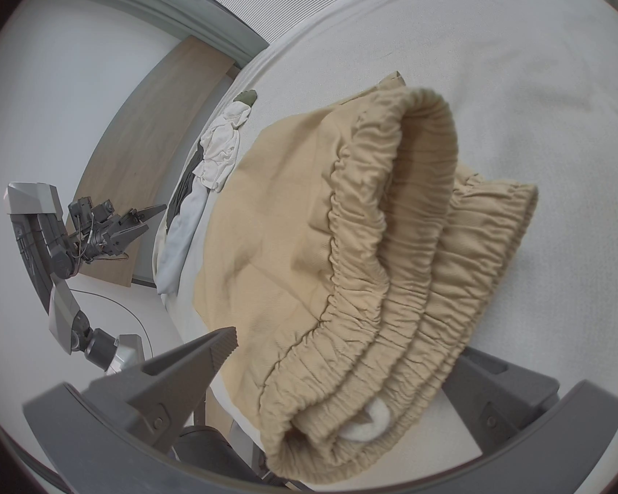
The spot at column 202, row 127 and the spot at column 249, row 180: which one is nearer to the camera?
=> The spot at column 249, row 180.
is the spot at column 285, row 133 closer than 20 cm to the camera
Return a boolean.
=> True
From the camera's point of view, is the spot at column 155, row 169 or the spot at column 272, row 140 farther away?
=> The spot at column 155, row 169.
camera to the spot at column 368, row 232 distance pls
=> 6.0 cm.
